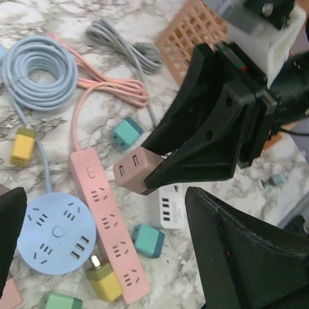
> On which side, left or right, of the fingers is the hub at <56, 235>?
left
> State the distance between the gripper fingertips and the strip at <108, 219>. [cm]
around 26.9 cm
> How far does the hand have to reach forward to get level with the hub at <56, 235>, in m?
around 0.077 m
